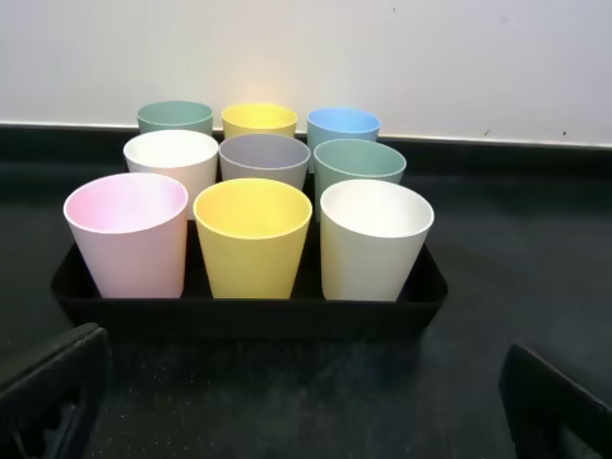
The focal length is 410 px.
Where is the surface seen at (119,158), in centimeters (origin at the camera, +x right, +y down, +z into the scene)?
(-22.1, -8.4, 47.6)

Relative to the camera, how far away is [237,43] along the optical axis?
43.9cm

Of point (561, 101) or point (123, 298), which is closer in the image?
point (123, 298)

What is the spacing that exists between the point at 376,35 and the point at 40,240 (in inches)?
15.22

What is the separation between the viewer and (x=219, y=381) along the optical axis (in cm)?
25.6

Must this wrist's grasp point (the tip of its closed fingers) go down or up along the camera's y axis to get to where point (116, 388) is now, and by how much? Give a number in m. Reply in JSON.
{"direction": "down", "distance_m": 0.061}

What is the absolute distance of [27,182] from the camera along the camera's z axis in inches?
17.23

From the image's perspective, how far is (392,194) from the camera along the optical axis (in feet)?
0.983

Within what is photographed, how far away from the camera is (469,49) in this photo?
1.473 ft

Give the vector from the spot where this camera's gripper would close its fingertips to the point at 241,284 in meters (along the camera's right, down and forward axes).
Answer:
(-0.036, -0.001, 0.166)

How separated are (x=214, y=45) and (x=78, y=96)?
0.550 ft

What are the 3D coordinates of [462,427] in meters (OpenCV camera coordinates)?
(0.091, 0.116, 0.246)

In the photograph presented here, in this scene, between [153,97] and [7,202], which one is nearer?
[7,202]

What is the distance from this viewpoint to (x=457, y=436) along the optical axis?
0.790 ft

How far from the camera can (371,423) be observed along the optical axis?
243mm

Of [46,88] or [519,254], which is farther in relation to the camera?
[46,88]

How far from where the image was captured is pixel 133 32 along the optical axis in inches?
16.73

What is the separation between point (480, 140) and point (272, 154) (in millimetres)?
276

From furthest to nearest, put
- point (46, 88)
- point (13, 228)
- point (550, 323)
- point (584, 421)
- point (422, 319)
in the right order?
point (46, 88) > point (13, 228) > point (550, 323) > point (422, 319) > point (584, 421)

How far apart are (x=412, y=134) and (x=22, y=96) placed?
0.453 m

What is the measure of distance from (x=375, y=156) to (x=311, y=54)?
0.150 meters

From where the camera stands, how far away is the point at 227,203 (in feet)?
0.935

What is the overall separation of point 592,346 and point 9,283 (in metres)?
0.445

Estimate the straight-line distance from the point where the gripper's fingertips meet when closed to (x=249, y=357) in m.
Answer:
0.188

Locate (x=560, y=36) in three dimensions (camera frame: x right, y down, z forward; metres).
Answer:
(0.273, -0.208, 0.455)

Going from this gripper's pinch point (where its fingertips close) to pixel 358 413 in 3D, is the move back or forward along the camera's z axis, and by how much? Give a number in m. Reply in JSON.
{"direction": "forward", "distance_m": 0.151}

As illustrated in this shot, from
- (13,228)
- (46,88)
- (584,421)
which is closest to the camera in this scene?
(584,421)
